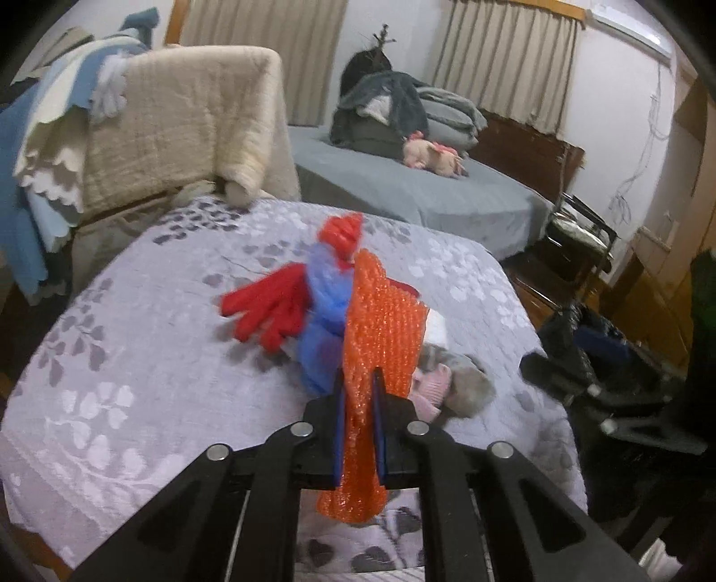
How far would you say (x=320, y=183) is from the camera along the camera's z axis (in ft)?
2.86

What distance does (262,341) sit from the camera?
186 mm

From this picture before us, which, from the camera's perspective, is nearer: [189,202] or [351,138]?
[189,202]

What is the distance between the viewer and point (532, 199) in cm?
147.6

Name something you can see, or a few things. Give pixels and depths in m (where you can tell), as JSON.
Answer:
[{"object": "folding chair", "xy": [582, 233], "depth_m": 1.111}, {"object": "orange foam net sleeve", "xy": [381, 340]}, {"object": "red glove", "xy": [269, 309], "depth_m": 0.194}]

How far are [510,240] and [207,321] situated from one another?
4.847 ft

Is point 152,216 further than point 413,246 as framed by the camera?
Yes

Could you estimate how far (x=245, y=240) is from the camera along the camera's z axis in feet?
1.11

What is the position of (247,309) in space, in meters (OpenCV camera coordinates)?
(-0.083, 0.003, 0.196)

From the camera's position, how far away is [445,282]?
0.35m

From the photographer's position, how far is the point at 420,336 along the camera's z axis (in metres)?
0.16

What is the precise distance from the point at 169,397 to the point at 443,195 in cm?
91.3

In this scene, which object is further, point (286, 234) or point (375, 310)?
point (286, 234)

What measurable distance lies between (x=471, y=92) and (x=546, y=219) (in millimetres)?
1473

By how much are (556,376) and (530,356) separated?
2.1 centimetres

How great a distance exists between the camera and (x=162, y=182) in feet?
1.18

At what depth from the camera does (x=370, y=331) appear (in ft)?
0.41

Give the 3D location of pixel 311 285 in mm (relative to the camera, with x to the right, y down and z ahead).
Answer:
(-30, -13, 179)
